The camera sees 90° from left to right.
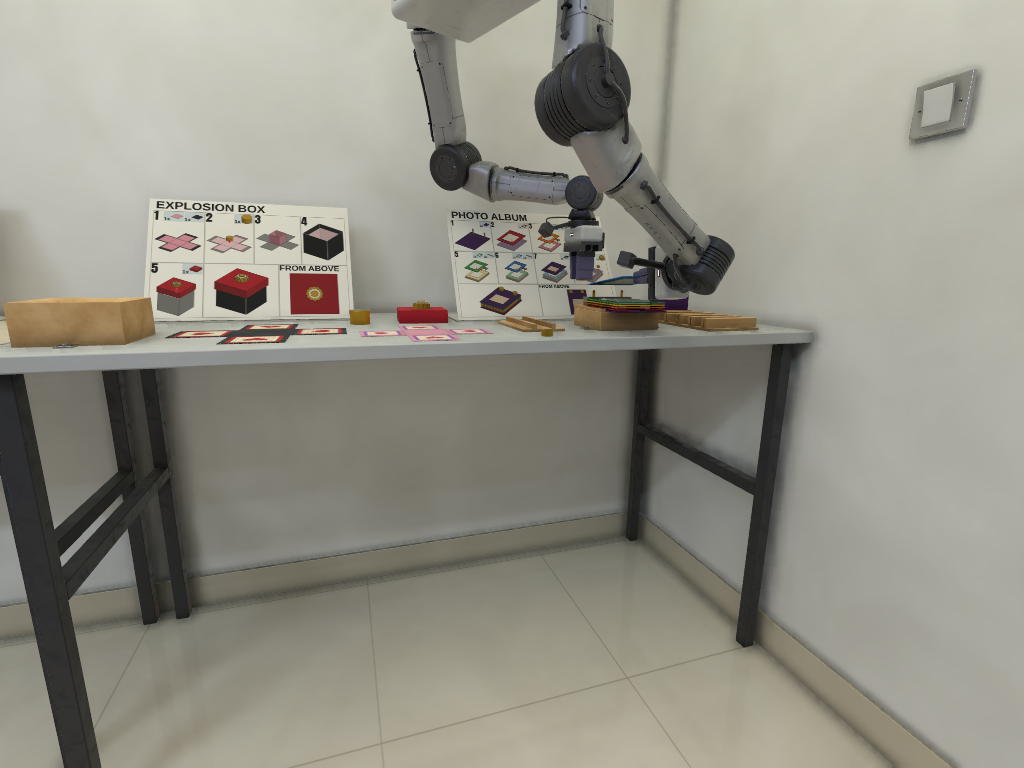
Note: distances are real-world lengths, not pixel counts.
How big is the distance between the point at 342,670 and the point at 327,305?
33.56 inches

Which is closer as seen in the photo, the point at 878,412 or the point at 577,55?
the point at 577,55

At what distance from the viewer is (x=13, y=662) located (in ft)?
3.931

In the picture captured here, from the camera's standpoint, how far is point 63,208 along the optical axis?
3.732ft

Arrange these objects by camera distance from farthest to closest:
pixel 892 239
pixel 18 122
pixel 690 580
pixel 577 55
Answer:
pixel 690 580 > pixel 18 122 > pixel 892 239 > pixel 577 55

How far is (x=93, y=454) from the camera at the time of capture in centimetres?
125.6

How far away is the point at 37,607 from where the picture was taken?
76.2cm

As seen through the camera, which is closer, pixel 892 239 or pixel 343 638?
pixel 892 239

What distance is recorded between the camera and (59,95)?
1095 mm

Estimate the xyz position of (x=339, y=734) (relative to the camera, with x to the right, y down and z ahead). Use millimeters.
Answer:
(-348, 707, 1024)

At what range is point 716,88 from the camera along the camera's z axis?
1.334 metres

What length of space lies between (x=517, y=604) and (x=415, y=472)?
479 mm

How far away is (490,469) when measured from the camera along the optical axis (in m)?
1.605

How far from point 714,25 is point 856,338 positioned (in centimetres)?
91.9

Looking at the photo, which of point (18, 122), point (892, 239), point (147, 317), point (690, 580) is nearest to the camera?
point (147, 317)

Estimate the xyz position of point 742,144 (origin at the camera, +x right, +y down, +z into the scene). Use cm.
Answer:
(57.2, -59.4, 126.0)

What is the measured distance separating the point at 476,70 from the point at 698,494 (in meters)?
1.332

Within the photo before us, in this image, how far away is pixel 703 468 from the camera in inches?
57.76

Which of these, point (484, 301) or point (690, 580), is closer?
point (484, 301)

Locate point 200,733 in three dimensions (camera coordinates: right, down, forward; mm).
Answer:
(-627, 704, 1022)

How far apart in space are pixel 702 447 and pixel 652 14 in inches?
49.49

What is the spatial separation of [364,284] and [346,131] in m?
0.380

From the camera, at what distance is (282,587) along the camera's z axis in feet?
4.805
